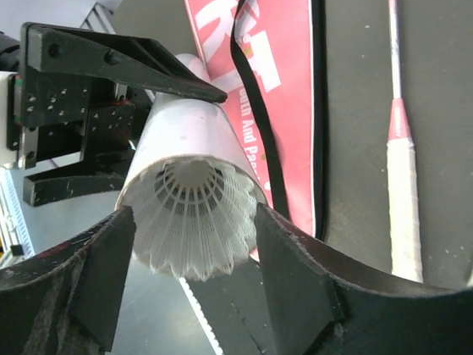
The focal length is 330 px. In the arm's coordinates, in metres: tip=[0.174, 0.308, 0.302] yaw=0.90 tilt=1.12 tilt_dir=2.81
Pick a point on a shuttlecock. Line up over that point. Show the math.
Shuttlecock: pixel (194, 192)
Going straight down, the gripper lands at: (224, 211)
Error right in the picture ≈ -0.022 m
Error up in the picture ≈ 0.011 m
Picture right, in the arm's axes = (cos(yaw), sin(yaw)) = (cos(0.90), sin(0.90)) = (0.622, 0.783)
Picture up, in the arm's axes = (-sin(yaw), cos(yaw)) = (-0.783, 0.622)
Move = error right · picture right + error up · picture up = -0.022 · (0.622, 0.783) + 0.011 · (-0.783, 0.622) = (-0.022, -0.010) m
New position = tip + move = (0.174, 0.308) + (-0.022, -0.010) = (0.152, 0.298) m
Distance to move = √((-0.022)² + (-0.010)²) = 0.024 m
Lined up before the move (within 0.02 m)? 0.024 ≥ 0.02, so no
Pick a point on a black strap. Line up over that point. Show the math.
Black strap: pixel (240, 61)
Going straight down, the gripper lands at: (224, 211)
Error right in the picture ≈ -0.115 m (measured parallel to the ground, though from here the point appears right of the landing spot)
Error up in the picture ≈ 0.211 m
Picture right, in the arm's axes = (cos(yaw), sin(yaw)) = (cos(0.90), sin(0.90)) = (0.622, 0.783)
Picture up, in the arm's axes = (-sin(yaw), cos(yaw)) = (-0.783, 0.622)
Move = error right · picture right + error up · picture up = -0.115 · (0.622, 0.783) + 0.211 · (-0.783, 0.622) = (-0.237, 0.041) m
New position = tip + move = (0.174, 0.308) + (-0.237, 0.041) = (-0.063, 0.349) m
Distance to move = √((-0.237)² + 0.041²) = 0.241 m
Lined up before the move (within 0.02 m)? 0.241 ≥ 0.02, so no
